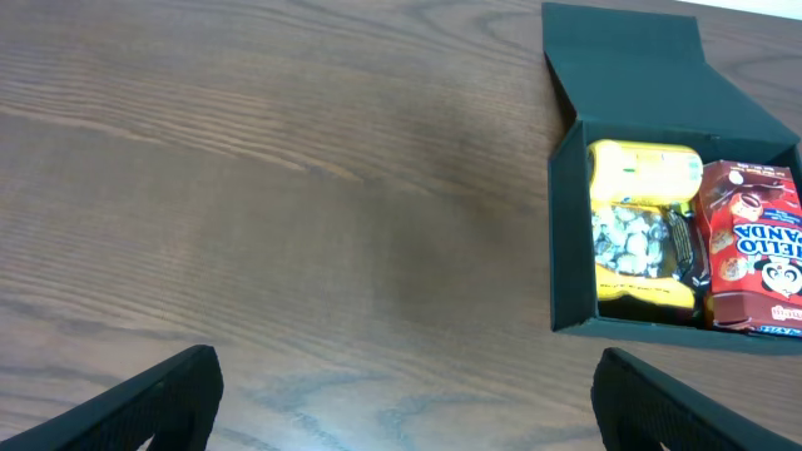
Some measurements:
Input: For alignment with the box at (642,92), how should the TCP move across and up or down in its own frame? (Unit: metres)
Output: 0.246 metres to the right, then 0.013 metres up
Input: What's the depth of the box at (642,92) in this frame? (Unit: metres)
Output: 0.419 metres
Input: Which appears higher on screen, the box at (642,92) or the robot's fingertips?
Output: the box at (642,92)
